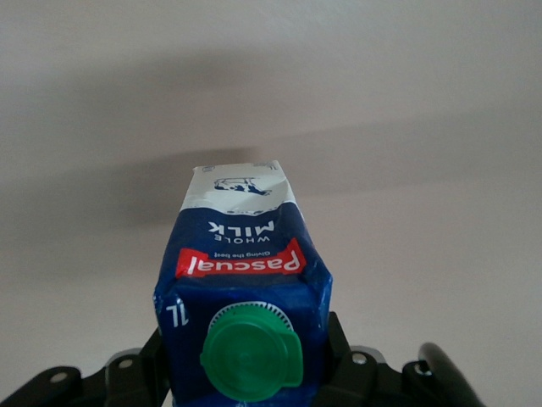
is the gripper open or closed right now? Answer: it looks partly open, with its black fingers on either side of the item between them.
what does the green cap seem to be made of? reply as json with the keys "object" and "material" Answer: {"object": "green cap", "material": "plastic"}
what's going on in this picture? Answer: a blue and white pascual whole milk carton with a green cap appears upside down between black gripper parts, against a plain pale surface with soft shadows.
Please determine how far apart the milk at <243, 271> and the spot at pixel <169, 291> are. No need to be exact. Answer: 3 centimeters
